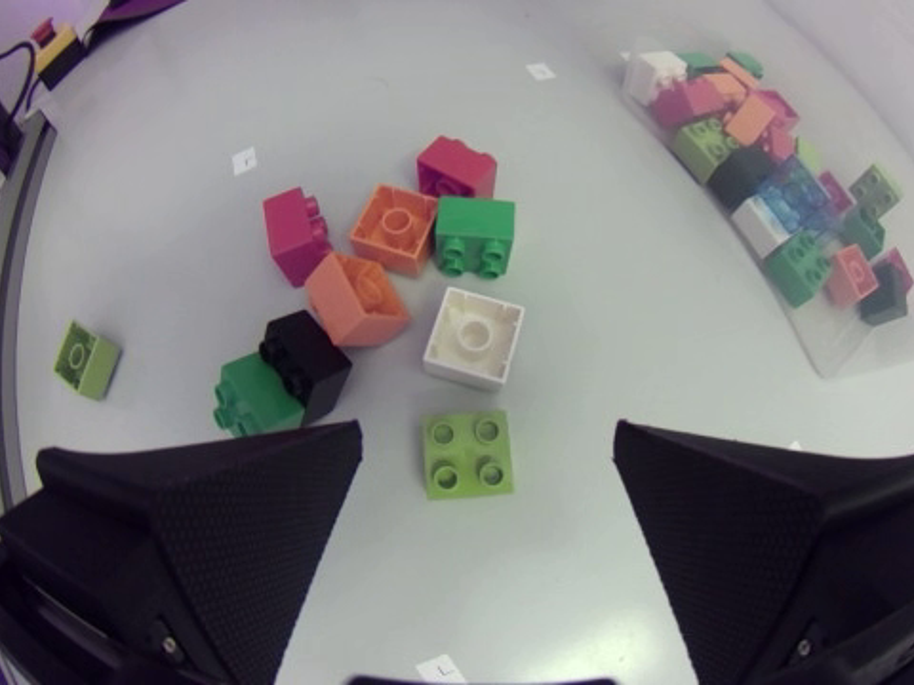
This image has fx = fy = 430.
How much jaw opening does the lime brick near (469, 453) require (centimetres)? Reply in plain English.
roughly 3.1 cm
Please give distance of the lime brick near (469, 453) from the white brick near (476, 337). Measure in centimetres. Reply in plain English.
~4.6 cm
